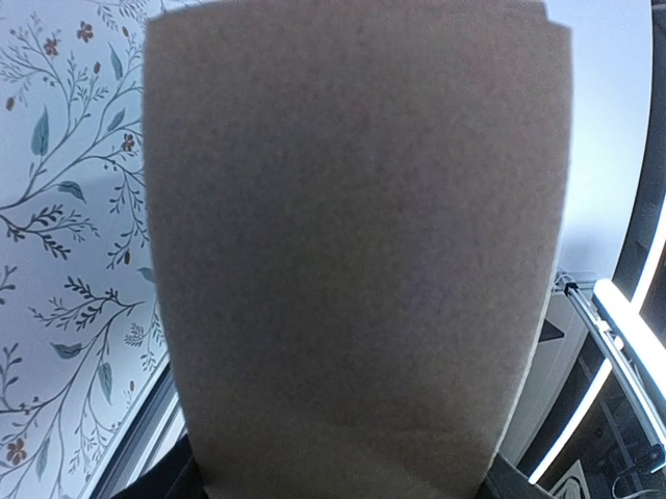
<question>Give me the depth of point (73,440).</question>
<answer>Approx. 16.8 centimeters.</answer>
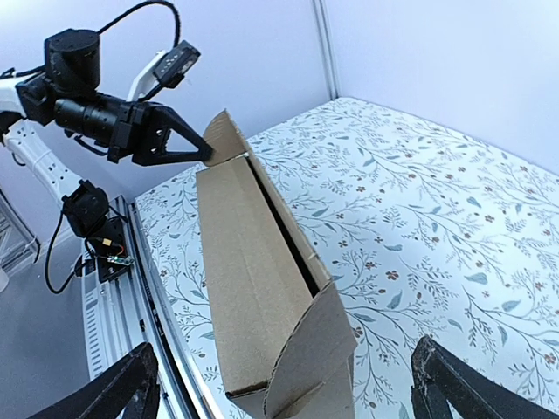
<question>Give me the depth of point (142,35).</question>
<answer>Approx. 57.1 centimeters.</answer>
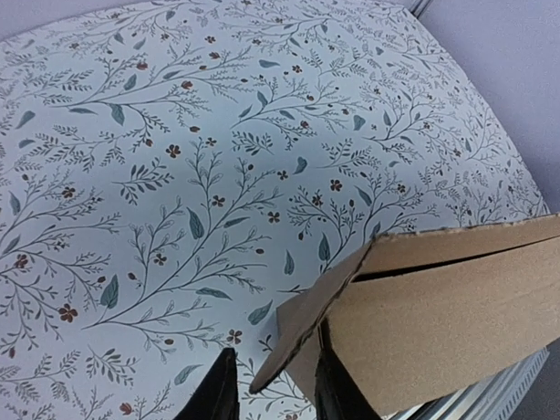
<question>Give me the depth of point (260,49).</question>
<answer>Approx. 44.0 centimeters.</answer>
